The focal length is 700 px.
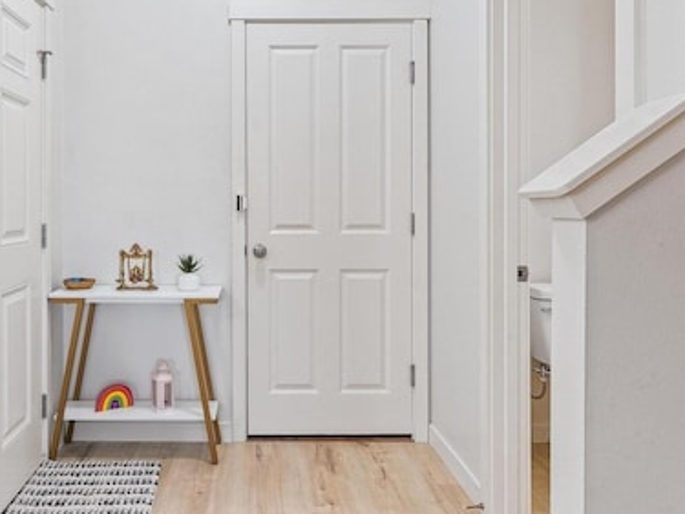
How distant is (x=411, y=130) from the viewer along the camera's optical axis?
10.2ft

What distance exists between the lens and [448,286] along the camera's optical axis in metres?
2.91

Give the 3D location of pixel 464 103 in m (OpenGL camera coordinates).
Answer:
(0.45, 0.57, -2.64)

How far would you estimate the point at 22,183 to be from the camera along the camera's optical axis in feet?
7.94

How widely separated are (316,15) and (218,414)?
1.82 metres

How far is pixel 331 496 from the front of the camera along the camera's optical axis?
8.47 feet

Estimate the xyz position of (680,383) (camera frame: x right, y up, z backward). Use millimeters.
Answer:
(542, -201, -1233)

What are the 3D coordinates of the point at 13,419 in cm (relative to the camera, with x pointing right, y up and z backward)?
(-117, -58, -242)

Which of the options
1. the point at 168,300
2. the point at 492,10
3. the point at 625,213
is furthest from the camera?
the point at 168,300

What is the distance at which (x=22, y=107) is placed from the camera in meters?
2.41

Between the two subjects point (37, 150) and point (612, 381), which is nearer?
point (612, 381)

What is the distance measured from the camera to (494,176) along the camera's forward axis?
238cm

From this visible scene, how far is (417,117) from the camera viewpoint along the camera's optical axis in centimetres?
310

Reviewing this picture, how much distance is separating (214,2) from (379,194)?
1.12 m

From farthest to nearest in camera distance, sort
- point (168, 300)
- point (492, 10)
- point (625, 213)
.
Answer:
point (168, 300) → point (492, 10) → point (625, 213)

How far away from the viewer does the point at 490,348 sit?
2.43 meters

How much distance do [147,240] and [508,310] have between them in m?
1.55

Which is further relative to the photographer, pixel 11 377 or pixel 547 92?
pixel 547 92

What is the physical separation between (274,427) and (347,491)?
62 cm

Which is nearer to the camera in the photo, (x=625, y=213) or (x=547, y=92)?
(x=625, y=213)

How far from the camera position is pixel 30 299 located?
2.52m

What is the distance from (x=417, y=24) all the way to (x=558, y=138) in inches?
30.4

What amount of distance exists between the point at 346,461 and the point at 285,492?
1.31ft
